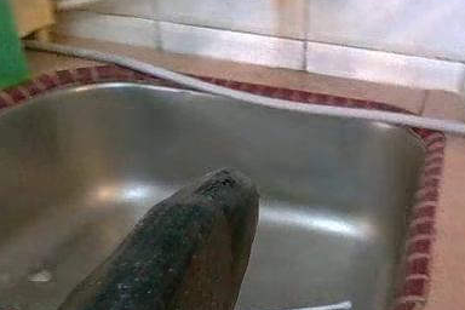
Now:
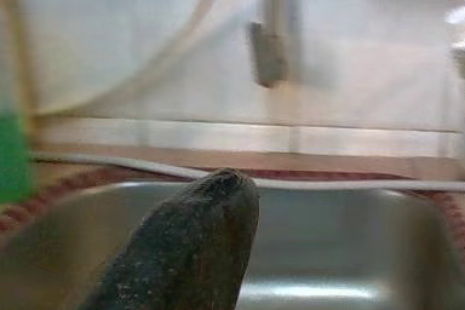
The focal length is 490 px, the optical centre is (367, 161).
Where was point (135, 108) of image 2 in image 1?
[148, 8]
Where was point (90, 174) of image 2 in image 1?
[89, 70]
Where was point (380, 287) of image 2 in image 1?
[368, 226]
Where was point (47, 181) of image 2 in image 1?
[48, 72]
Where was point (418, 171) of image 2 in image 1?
[425, 106]
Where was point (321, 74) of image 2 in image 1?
out of view
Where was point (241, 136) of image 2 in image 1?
[250, 47]
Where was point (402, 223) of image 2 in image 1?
[391, 161]
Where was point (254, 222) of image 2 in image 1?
on the gripper
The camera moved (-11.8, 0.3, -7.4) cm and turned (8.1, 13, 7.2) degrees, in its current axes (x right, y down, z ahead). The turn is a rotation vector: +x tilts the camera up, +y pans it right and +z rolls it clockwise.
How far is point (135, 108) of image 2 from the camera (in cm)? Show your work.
In image 1: (148, 8)
Lens distortion: small
Corrected for the turn = (148, 8) rotated by (-8.1, -13, -7.2) degrees = (-9, 104)
Parallax in x = -9 − 135 = -144 px
Pixels from centre = -9 − 367 = -376 px
Depth = (focal length × move right − pixels from centre × move ahead) / parallax = (490 × (-11.8) − (-376) × (-7.4)) / (-144) = (-5782 − 2782.4) / (-144) = -8564.4 / (-144) = 59.5 cm
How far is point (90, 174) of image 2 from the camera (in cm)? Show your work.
In image 1: (89, 70)
Lens distortion: small
Corrected for the turn = (89, 70) rotated by (-8.1, -13, -7.2) degrees = (-85, 179)
Parallax in x = -85 − 90 = -175 px
Pixels from centre = -85 − 367 = -452 px
Depth = (focal length × move right − pixels from centre × move ahead) / parallax = (490 × (-11.8) − (-452) × (-7.4)) / (-175) = (-5782 − 3344.8) / (-175) = -9126.8 / (-175) = 52.2 cm
